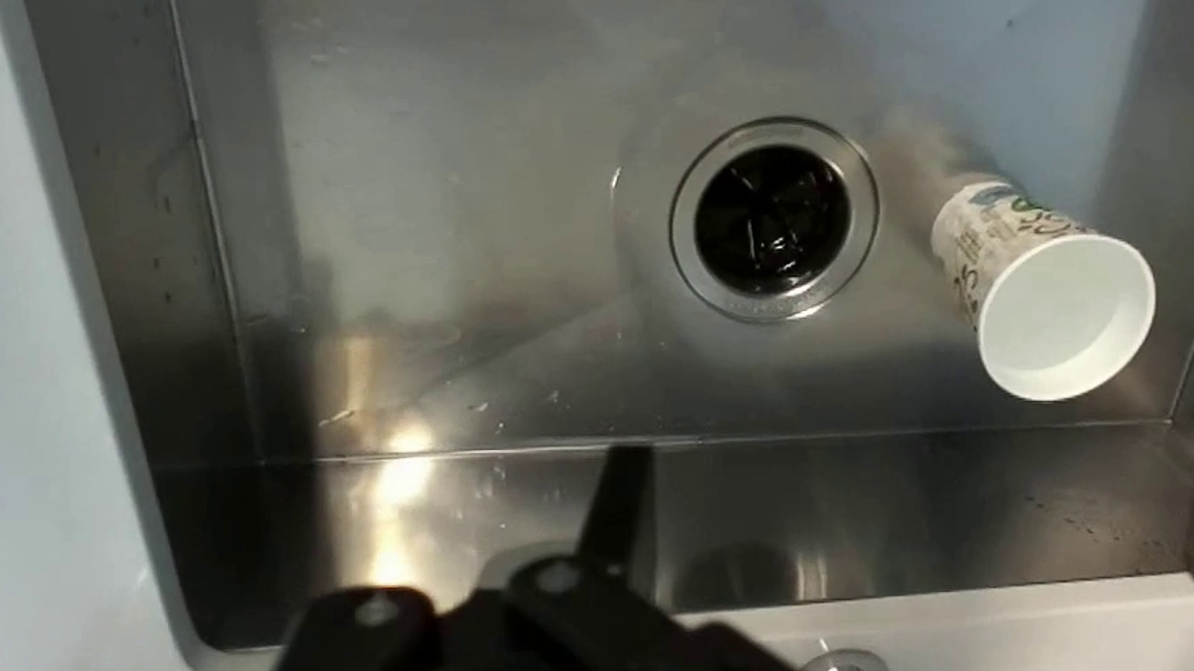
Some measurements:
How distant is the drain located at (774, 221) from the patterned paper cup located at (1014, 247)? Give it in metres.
approximately 0.148 m
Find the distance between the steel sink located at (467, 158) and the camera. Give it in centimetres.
approximately 50.3 cm
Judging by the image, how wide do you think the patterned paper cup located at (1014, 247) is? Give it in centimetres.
approximately 8.2 cm
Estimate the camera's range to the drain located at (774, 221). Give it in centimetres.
approximately 56.4 cm
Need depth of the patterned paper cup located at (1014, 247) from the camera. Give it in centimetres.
approximately 46.6 cm
